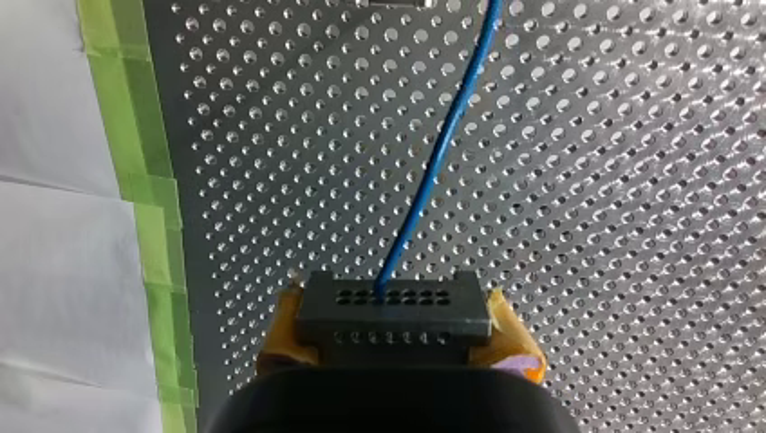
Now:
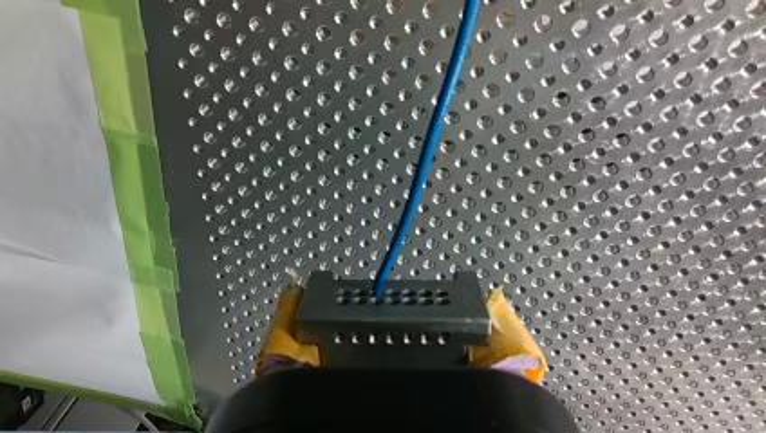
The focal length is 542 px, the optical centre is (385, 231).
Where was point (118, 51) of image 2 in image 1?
[160, 227]
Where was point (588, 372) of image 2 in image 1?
out of view
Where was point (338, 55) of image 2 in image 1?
[322, 225]
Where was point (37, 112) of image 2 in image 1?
[91, 270]
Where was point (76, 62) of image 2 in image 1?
[127, 235]
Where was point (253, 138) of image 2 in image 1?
[260, 283]
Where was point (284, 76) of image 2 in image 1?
[283, 240]
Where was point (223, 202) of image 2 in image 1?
[235, 332]
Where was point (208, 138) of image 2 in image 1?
[225, 284]
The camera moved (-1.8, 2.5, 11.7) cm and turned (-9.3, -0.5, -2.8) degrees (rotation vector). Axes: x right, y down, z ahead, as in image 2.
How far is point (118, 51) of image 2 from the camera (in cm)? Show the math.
In image 1: (160, 227)
Lens distortion: small
Corrected for the turn = (160, 227) rotated by (9.3, 0.5, 2.8) degrees = (165, 127)
Disparity in y = 127 - 51 = 76 px
Pixels from centre = 127 - 231 = -104 px
Depth = (focal length * move down - pixels from centre * move ahead) / disparity = (542 * 2.5 - (-104) * 11.7) / 76 = (1355 - (-1216.8)) / 76 = 2571.8 / 76 = 33.8 cm
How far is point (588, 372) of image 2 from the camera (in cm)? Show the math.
In image 1: out of view, so can't triangulate
Estimated depth ~ 44.9 cm
